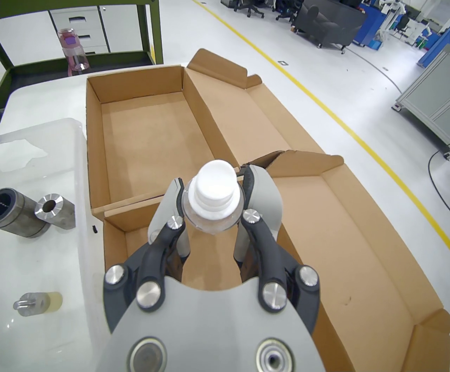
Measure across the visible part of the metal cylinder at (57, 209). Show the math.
Actual size: about 4.0 cm
Endpoints: (52, 224), (62, 197)
Size in pixels = sqrt((62 - 52)^2 + (224 - 197)^2) = 29 px
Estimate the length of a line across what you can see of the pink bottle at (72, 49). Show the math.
Actual size: about 7.3 cm
Endpoints: (63, 52), (82, 47)
Size in pixels = sqrt((82 - 63)^2 + (52 - 47)^2) = 20 px
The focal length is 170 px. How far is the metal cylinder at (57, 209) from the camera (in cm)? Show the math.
Depth = focal length * actual size / size in pixels = 170 * 4.0 / 29 = 23.4 cm
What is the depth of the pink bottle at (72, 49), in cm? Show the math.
Depth = focal length * actual size / size in pixels = 170 * 7.3 / 20 = 62.0 cm
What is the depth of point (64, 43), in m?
0.555
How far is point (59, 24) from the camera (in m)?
1.159
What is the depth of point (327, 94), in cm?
180.9
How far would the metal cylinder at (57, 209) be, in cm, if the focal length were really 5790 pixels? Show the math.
Depth = focal length * actual size / size in pixels = 5790 * 4.0 / 29 = 798.6 cm
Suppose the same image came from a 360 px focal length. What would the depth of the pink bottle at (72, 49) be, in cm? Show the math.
Depth = focal length * actual size / size in pixels = 360 * 7.3 / 20 = 131.4 cm
